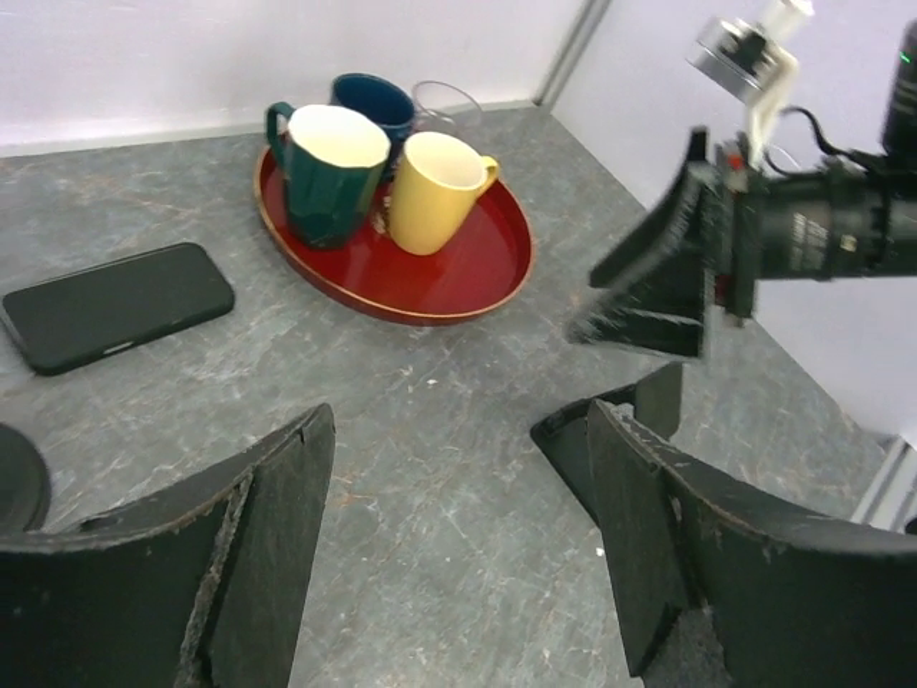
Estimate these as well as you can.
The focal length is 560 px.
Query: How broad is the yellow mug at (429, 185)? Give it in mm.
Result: 78 mm
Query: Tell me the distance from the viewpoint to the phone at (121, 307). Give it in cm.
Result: 42 cm
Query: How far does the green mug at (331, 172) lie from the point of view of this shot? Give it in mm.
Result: 456 mm
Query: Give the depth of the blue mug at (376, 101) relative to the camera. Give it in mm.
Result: 610 mm
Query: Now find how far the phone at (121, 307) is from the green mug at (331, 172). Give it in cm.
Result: 19 cm
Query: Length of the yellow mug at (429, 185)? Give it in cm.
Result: 12 cm
